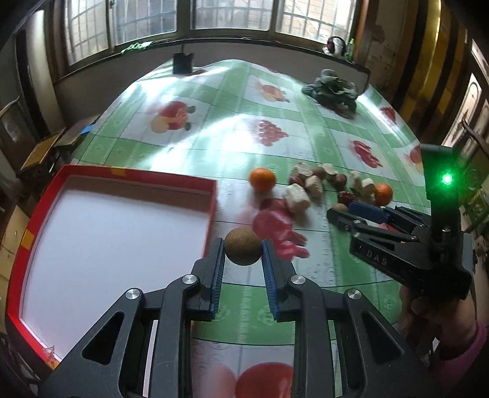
If this photo were rotated 180 degrees, which side would the red-rimmed white tray located at (106, 231) be on, right or left? -> Right
Relative to the red-rimmed white tray located at (106, 231), is steering to the right a move away from or toward it? -> Away from
